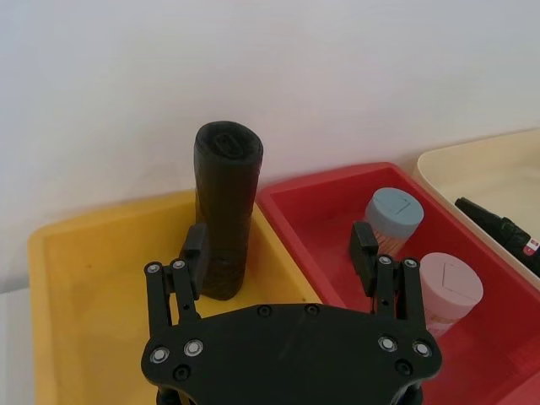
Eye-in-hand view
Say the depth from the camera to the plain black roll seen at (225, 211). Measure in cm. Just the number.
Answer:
22.9
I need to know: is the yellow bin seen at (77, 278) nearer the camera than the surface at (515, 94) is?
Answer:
Yes.
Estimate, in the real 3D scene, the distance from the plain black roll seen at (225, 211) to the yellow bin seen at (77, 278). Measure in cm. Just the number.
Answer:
16.5
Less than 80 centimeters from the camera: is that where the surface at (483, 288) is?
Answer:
Yes.
